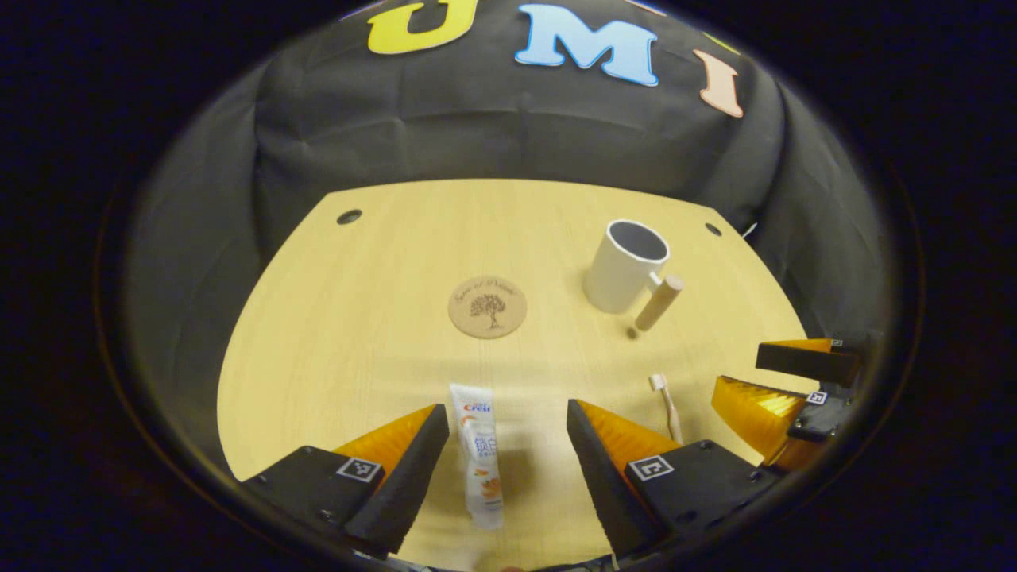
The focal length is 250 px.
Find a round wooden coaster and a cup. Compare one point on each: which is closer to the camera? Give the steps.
Round wooden coaster: pixel (489, 300), depth ≈ 31.5 cm
Cup: pixel (616, 260), depth ≈ 25.8 cm
Depths: 25.8 < 31.5
Closer to the camera: cup
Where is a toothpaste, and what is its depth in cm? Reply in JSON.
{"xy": [471, 398], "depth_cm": 21.3}
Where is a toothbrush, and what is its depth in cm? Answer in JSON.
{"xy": [658, 380], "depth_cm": 24.4}
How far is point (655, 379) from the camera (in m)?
0.245
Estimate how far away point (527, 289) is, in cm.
33.8
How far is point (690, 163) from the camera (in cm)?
58.6
